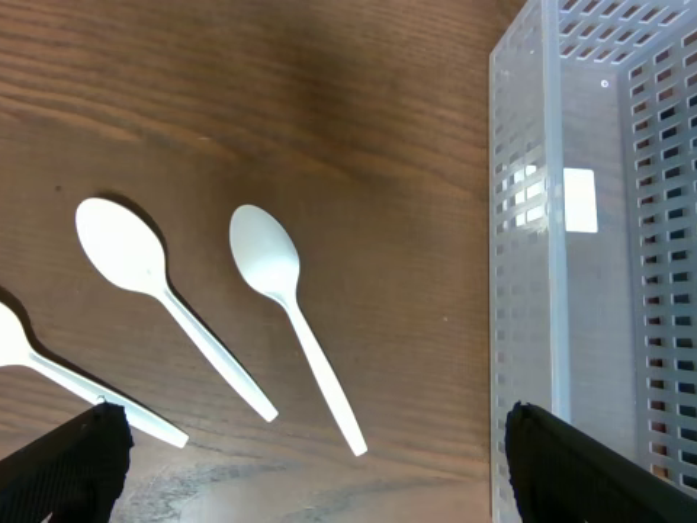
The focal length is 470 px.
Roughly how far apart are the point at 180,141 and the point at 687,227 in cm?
32.1

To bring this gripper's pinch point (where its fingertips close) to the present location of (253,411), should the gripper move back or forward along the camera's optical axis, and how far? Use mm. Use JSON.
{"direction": "forward", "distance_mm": 186}

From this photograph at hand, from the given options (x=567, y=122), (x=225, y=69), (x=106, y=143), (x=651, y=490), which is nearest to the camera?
(x=651, y=490)

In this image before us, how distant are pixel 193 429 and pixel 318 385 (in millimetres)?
79

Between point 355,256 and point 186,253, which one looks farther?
point 355,256

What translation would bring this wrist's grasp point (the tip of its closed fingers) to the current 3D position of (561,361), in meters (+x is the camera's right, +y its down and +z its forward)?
(0.108, 0.013, 0.135)

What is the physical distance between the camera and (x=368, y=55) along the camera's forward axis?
12.96 inches

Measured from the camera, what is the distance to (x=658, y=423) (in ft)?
1.04

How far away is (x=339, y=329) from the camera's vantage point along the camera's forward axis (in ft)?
0.98

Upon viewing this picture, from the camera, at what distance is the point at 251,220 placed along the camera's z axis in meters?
0.29

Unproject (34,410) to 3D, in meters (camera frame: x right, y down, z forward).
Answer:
(-0.181, 0.086, 0.256)

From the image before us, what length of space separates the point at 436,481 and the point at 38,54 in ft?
1.21

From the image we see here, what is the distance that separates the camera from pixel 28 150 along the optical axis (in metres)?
0.28

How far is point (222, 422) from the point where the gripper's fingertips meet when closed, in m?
0.20

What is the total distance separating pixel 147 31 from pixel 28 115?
0.306ft

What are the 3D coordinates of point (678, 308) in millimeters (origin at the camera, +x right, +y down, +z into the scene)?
(205, 29, 308)

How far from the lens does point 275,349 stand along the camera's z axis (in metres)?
0.29

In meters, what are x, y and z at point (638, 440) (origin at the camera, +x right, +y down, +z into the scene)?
(0.191, 0.119, 0.325)

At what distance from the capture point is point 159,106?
0.29 m

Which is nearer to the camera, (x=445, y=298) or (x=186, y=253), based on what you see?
(x=186, y=253)

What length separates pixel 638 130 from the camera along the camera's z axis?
348mm

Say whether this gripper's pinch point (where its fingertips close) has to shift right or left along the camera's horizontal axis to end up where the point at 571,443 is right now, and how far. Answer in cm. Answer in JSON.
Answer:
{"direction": "right", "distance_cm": 4.3}

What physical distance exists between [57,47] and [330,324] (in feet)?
0.82

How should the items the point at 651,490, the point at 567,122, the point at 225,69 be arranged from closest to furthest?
the point at 651,490 → the point at 225,69 → the point at 567,122

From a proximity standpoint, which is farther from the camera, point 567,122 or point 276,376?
point 567,122

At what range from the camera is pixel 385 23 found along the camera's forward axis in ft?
1.10

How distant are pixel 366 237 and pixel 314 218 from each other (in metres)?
0.04
